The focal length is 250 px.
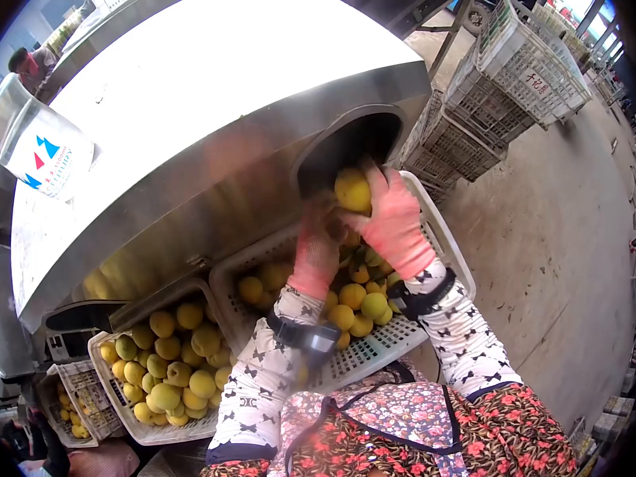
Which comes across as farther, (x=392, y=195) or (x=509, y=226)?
(x=509, y=226)

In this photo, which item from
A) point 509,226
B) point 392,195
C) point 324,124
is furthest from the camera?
point 509,226

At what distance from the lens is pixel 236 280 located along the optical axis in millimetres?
612

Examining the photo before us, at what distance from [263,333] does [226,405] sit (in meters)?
0.123

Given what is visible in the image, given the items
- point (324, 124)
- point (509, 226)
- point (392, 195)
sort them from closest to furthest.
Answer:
1. point (324, 124)
2. point (392, 195)
3. point (509, 226)

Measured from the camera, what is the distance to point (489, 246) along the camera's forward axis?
1.901 meters

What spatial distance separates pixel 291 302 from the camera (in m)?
0.335

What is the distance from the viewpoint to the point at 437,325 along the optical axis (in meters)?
0.307

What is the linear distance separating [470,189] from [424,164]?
941mm

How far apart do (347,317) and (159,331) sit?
0.507 m

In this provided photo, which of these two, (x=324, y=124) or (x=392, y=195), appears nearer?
(x=324, y=124)

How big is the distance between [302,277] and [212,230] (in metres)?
0.290

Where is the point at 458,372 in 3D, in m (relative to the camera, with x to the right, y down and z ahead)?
(0.203, 0.193, 0.271)

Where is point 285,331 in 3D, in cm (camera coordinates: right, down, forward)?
(-4.5, 12.8, 31.9)

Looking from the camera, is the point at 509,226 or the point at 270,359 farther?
the point at 509,226

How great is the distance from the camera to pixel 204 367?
1.718 ft

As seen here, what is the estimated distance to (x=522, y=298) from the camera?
191.7 centimetres

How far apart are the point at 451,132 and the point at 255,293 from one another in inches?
41.95

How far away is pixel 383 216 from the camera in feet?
1.001

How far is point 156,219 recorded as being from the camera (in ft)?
0.749

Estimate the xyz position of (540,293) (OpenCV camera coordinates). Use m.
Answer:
(2.737, 0.661, 2.001)

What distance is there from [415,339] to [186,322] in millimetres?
540

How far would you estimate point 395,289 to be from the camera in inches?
14.76
